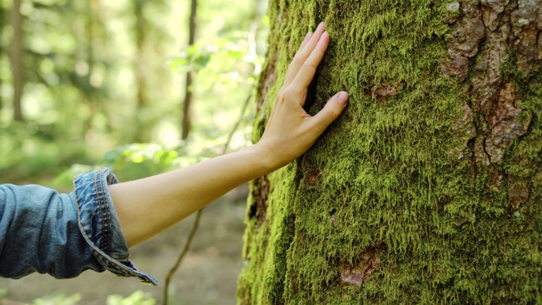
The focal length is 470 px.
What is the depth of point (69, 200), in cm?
55.7
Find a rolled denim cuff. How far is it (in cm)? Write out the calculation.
Pixel: (104, 224)
Opposite edges: (83, 174), (125, 276)
Size in the image = √((125 - 83)² + (276 - 174)²) = 110 px
Actual size ≈ 13.0 cm
Depth = focal length × actual size / size in the image = 470 × 13.0 / 110 = 55.5 cm
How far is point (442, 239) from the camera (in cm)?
49.4
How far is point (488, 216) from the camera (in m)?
0.48
